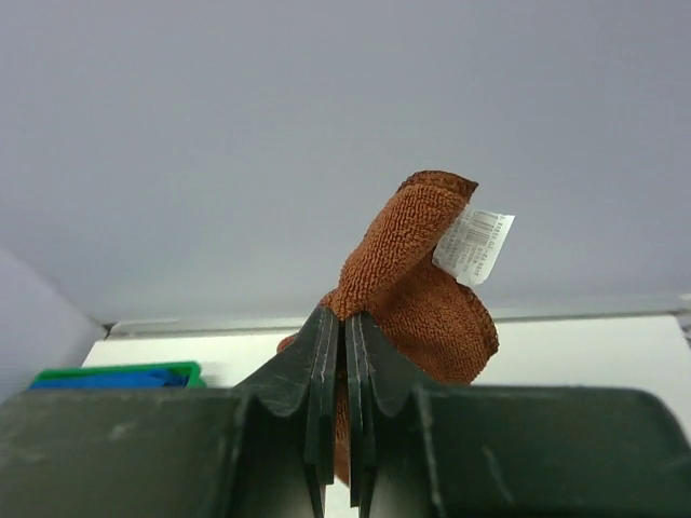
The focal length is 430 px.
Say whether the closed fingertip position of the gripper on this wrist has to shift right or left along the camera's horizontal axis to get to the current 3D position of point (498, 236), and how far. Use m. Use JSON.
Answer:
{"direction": "right", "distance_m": 0.060}

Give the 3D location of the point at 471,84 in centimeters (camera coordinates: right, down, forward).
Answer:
(13.2, -17.8, 43.5)

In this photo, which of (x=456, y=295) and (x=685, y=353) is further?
(x=685, y=353)

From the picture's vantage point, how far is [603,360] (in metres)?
0.61

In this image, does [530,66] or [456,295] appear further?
[530,66]

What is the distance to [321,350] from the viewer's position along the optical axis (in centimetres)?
10.0

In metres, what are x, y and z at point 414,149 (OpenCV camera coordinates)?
(0.084, -0.129, 0.505)

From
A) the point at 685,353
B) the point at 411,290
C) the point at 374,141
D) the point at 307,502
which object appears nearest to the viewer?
the point at 307,502

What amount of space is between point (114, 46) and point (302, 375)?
1.682 feet

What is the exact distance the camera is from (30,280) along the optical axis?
85.4cm

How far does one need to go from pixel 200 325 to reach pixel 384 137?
606 mm

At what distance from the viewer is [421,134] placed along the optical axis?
48.8cm

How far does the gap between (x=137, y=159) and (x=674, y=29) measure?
0.62 meters

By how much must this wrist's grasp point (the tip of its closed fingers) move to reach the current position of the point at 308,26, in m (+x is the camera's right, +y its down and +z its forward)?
(-0.031, -0.245, 0.264)

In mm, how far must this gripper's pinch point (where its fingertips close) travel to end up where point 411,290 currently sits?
33

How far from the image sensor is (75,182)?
25.13 inches

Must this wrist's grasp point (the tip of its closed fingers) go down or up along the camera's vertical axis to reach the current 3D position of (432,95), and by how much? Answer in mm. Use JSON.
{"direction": "up", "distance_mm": 191}

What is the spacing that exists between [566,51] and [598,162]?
14.8 cm

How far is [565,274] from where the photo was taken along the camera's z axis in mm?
638

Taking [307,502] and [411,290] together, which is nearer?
[307,502]

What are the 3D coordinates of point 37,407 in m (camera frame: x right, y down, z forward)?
(-0.023, 0.011, 0.032)

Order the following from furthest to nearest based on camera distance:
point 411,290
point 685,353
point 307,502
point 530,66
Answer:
1. point 685,353
2. point 530,66
3. point 411,290
4. point 307,502

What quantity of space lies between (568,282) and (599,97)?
312 millimetres

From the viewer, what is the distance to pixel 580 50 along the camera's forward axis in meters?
0.39

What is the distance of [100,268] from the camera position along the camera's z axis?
81.9 centimetres

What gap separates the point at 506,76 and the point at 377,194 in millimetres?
213

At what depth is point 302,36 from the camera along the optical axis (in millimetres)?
421
